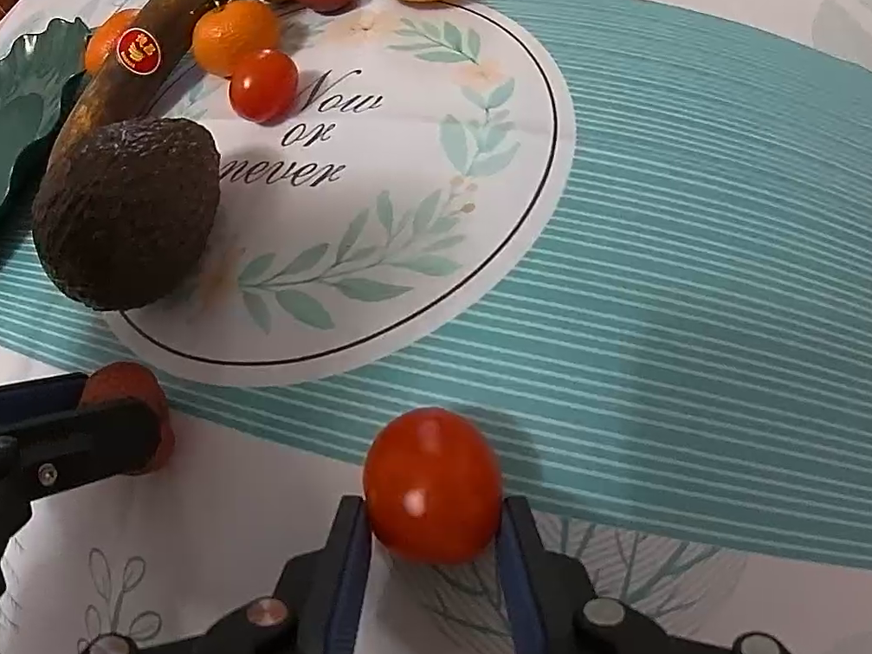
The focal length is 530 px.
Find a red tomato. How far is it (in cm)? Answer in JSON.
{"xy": [432, 482], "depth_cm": 10.9}
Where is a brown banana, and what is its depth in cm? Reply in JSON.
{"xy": [153, 45], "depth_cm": 17.9}
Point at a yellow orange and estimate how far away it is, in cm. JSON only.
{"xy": [235, 29], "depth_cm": 17.9}
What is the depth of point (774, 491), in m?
0.12
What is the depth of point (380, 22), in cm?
20.2
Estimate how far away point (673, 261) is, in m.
0.15
